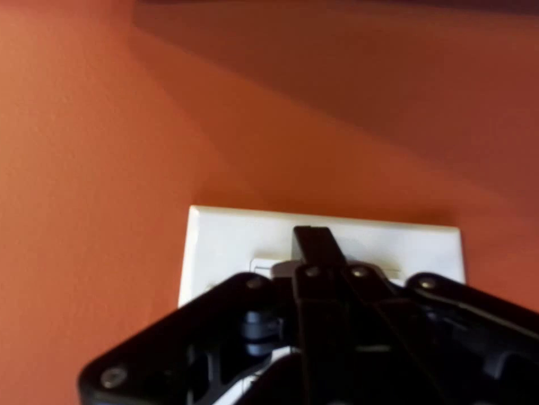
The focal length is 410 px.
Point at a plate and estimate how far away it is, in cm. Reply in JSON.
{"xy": [222, 232], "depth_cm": 18.2}
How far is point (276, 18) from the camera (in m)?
0.223
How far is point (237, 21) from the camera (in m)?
0.222
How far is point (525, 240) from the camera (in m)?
0.188
